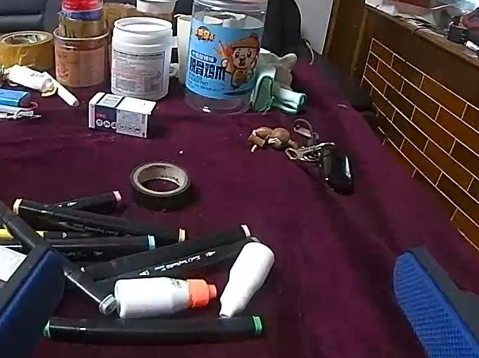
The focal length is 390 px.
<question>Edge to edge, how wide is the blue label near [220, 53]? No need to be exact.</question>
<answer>A gripper closing on the blue label near [220, 53] needs an opening of about 91 mm.</answer>
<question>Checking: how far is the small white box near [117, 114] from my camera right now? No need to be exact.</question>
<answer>The z-distance from the camera to the small white box near [117, 114] is 451 mm.</answer>
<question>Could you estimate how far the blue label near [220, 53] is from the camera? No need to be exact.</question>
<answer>From where the picture was taken, the blue label near [220, 53] is about 501 mm away.</answer>
